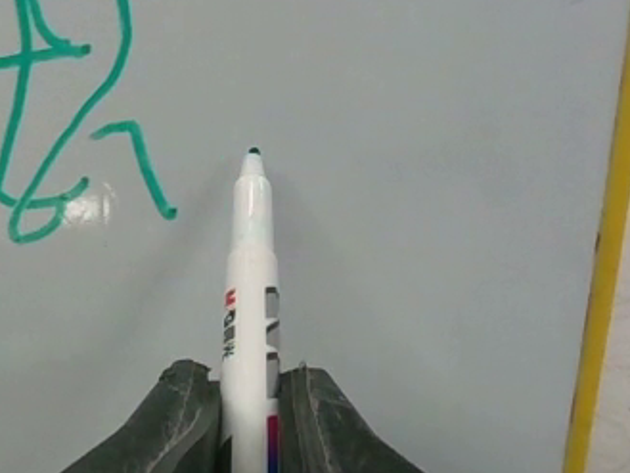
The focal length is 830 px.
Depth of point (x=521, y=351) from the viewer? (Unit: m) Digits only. 0.213
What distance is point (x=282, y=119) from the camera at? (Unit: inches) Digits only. 7.2
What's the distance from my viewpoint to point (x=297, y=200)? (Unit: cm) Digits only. 19.1
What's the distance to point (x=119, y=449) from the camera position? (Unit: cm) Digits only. 9.5
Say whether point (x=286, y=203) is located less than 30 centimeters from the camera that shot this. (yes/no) Yes.
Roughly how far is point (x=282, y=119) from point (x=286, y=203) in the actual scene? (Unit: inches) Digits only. 0.8
